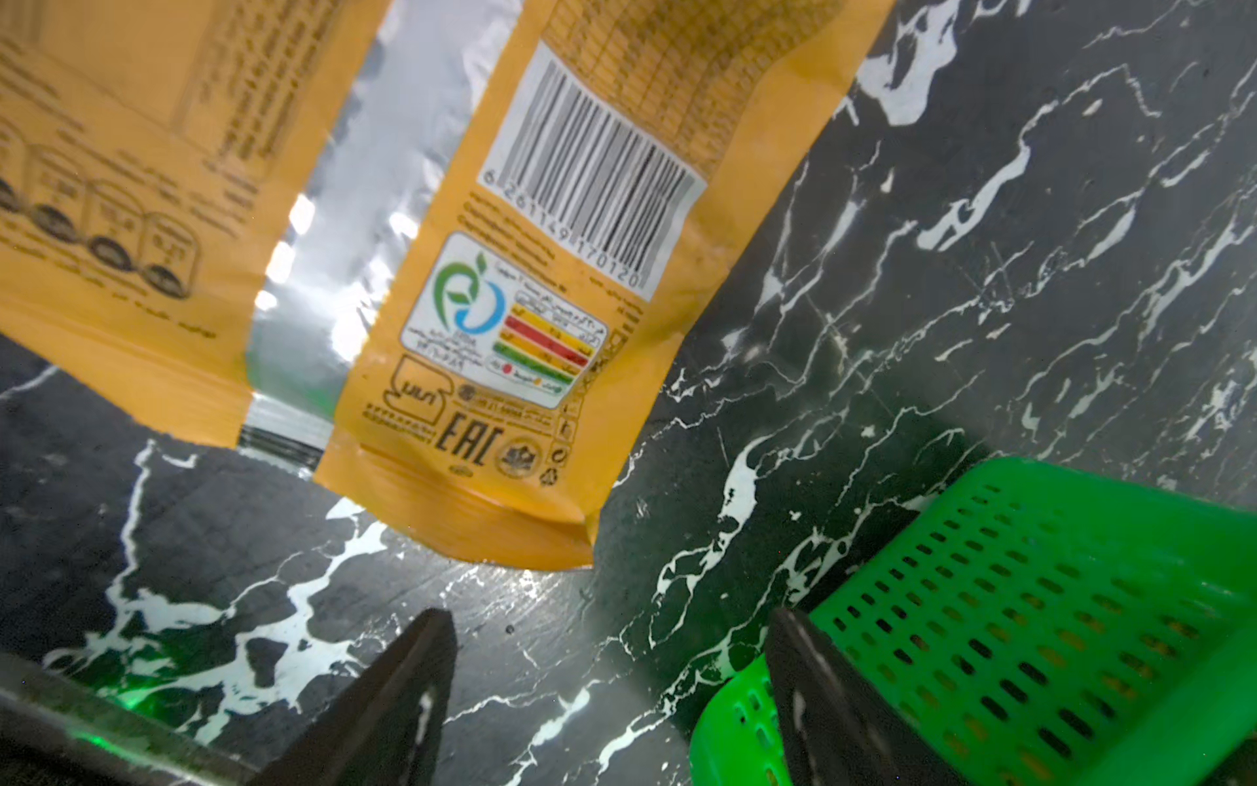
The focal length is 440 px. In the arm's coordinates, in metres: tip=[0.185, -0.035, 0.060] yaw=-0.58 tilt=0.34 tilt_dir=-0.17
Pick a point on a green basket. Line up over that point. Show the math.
Green basket: at (1049, 620)
Going straight down, the gripper lands at: (585, 551)
Error right in the picture: about 0.132 m
Error up in the picture: about -0.027 m
Picture right, in the arm's axes = (cos(yaw), sin(yaw)) = (cos(-0.58), sin(-0.58)) = (0.836, -0.548)
Picture up, in the arm's axes = (-sin(yaw), cos(yaw)) = (0.548, 0.836)
Move = error right * picture right + error up * picture up = 0.132 * (0.836, -0.548) + (-0.027) * (0.548, 0.836) = (0.096, -0.095) m
New position = tip + move = (0.185, -0.035) + (0.096, -0.095) = (0.281, -0.130) m
Length of the move = sqrt(0.096^2 + (-0.095)^2) = 0.135 m
Already lined up (within 0.02 m)? 0.135 >= 0.02, so no
